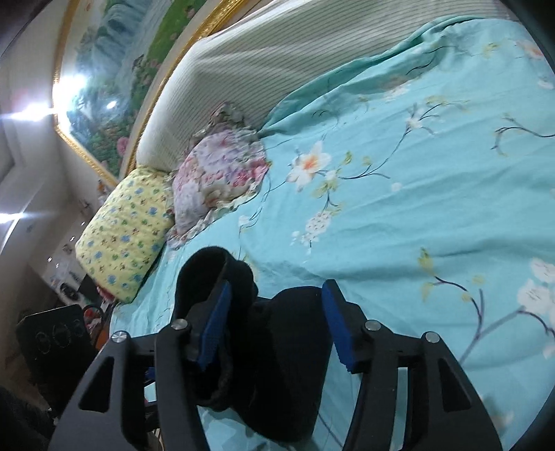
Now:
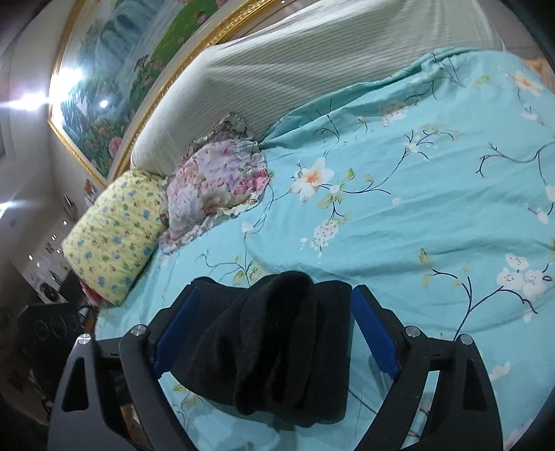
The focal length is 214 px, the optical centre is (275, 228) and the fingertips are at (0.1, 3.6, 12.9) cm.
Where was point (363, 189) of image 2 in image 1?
[359, 174]
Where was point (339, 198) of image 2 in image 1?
[334, 186]
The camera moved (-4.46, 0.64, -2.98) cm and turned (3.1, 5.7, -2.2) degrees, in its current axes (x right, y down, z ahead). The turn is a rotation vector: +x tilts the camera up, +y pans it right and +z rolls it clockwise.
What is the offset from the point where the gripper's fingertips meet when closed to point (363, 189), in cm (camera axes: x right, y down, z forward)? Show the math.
In image 1: (359, 174)
Lens distortion: small
Without the rotation = (359, 174) rotated by (-3.1, -5.7, 2.2) degrees = (336, 190)
Shift in x = 336 - 363 = -27 px
Pixels from centre = 336 - 275 = 61 px
Depth = (focal length * move right - pixels from centre * move ahead) / shift = (214 * (-4.46) - 61 * (-2.98)) / (-27) = (-954.44 - (-181.78)) / (-27) = -772.66 / (-27) = 28.6 cm
Right of the camera ≈ 12.6 cm
Down from the camera ≈ -5.6 cm
From the fingertips = (right, down, depth) - fingertips = (12.6, -5.6, 28.6) - (0.1, 3.6, 12.9) = (12.5, -9.2, 15.7) cm
Between the fingers? no
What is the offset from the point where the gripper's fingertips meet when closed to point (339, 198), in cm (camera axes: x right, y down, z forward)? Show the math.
In image 1: (334, 186)
Lens distortion: small
Without the rotation = (334, 186) rotated by (-3.1, -5.7, 2.2) degrees = (313, 201)
Shift in x = 313 - 339 = -26 px
Pixels from centre = 313 - 275 = 38 px
Depth = (focal length * move right - pixels from centre * move ahead) / shift = (214 * (-4.46) - 38 * (-2.98)) / (-26) = (-954.44 - (-113.24)) / (-26) = -841.2 / (-26) = 32.4 cm
Right of the camera ≈ 10.0 cm
Down from the camera ≈ -4.6 cm
From the fingertips = (right, down, depth) - fingertips = (10.0, -4.6, 32.4) - (0.1, 3.6, 12.9) = (9.9, -8.2, 19.5) cm
Between the fingers? no
